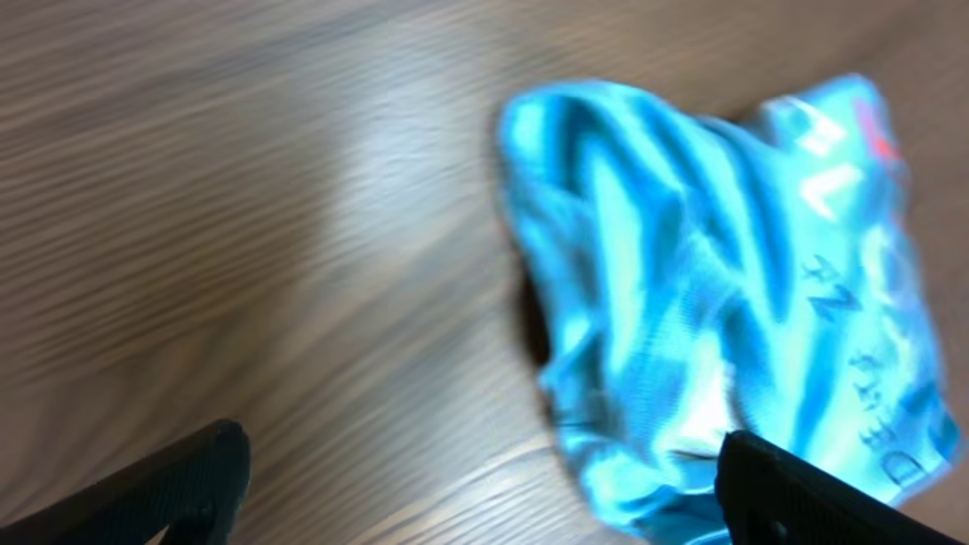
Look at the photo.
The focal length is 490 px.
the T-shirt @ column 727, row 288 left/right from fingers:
3.8 inches right
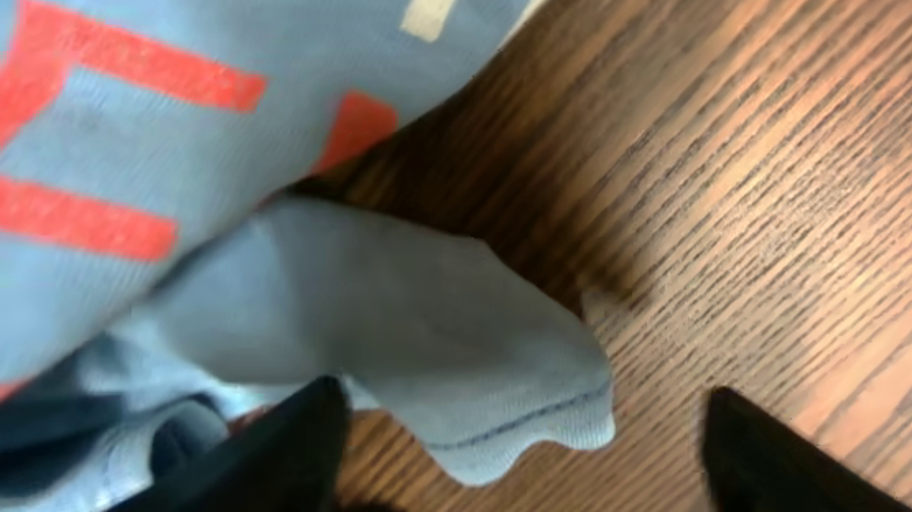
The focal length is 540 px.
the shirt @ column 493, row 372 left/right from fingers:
0.2 inches left
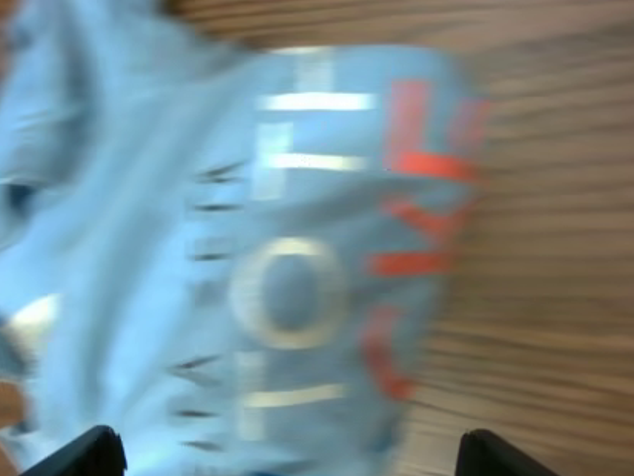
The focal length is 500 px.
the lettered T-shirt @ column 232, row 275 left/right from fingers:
0.8 inches left
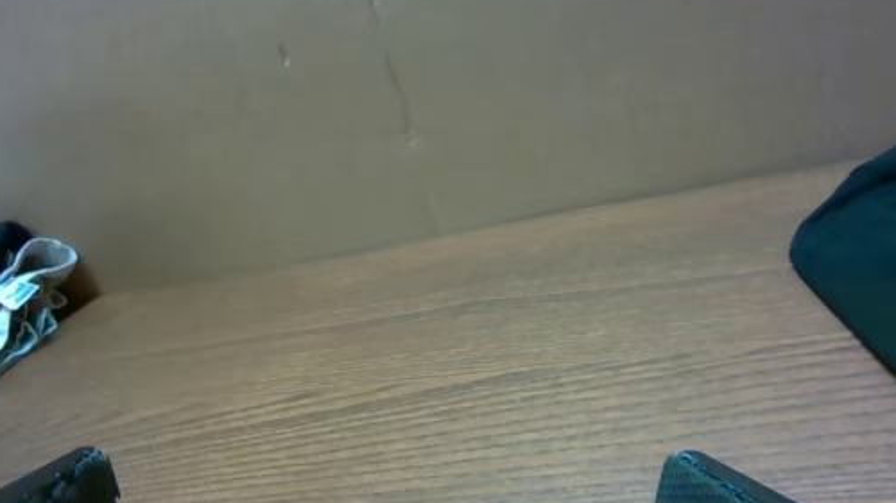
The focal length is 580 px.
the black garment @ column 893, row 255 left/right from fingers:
13.1 inches right
